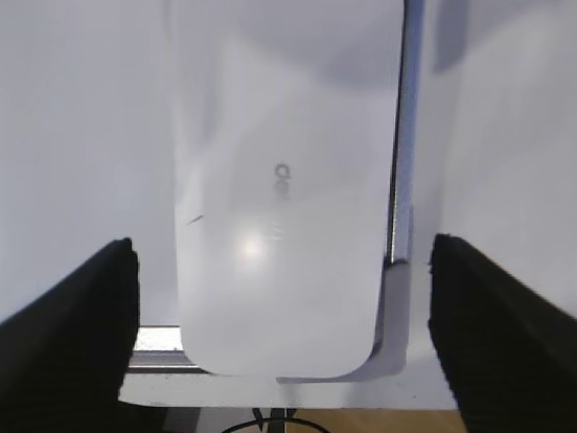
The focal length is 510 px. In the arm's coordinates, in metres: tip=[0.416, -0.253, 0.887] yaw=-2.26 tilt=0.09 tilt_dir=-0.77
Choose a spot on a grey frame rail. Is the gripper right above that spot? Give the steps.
Grey frame rail: pixel (410, 88)
Where the gripper would land: (280, 225)
Gap right in the picture ≈ 0.044 m
Gap up in the picture ≈ 0.032 m
Picture right, in the arm's axes = (cos(yaw), sin(yaw)) = (cos(-2.26), sin(-2.26)) = (-0.636, -0.772)
Picture up, in the arm's axes = (-sin(yaw), cos(yaw)) = (0.772, -0.636)
Move = gap right · picture right + gap up · picture up = 0.044 · (-0.636, -0.772) + 0.032 · (0.772, -0.636) = (-0.003, -0.054) m
Goal = tip + move = (0.416, -0.253) + (-0.003, -0.054) = (0.413, -0.307) m
Distance to move = √((-0.003)² + (-0.054)²) = 0.054 m
Lined up (within 0.02 m)? 0.054 ≥ 0.02, so no
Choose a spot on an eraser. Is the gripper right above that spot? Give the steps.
Eraser: pixel (283, 155)
Where the gripper would land: (280, 225)
Gap right in the picture ≈ 0.001 m
Gap up in the picture ≈ 0.020 m
Picture right, in the arm's axes = (cos(yaw), sin(yaw)) = (cos(-2.26), sin(-2.26)) = (-0.636, -0.772)
Picture up, in the arm's axes = (-sin(yaw), cos(yaw)) = (0.772, -0.636)
Move = gap right · picture right + gap up · picture up = 0.001 · (-0.636, -0.772) + 0.020 · (0.772, -0.636) = (0.015, -0.013) m
Goal = tip + move = (0.416, -0.253) + (0.015, -0.013) = (0.431, -0.266) m
Distance to move = √(0.015² + (-0.013)²) = 0.01985 m
Lined up (within 0.02 m)? 0.01985 < 0.02, so yes
